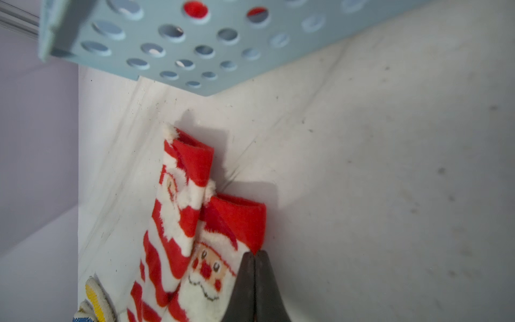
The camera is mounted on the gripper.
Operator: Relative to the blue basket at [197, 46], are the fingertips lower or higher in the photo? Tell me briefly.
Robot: The fingertips are lower in the photo.
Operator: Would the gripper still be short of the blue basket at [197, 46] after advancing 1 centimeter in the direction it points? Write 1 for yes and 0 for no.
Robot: 1
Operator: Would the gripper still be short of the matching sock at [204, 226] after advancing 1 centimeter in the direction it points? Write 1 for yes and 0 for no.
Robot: 1
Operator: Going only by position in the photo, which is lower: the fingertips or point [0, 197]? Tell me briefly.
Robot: In the photo, the fingertips appear lower than point [0, 197].
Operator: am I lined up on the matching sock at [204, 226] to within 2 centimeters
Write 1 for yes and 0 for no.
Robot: 0
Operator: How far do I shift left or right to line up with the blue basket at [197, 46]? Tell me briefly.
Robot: Measured left/right from the fingertips, the blue basket at [197, 46] sits 27 millimeters left.
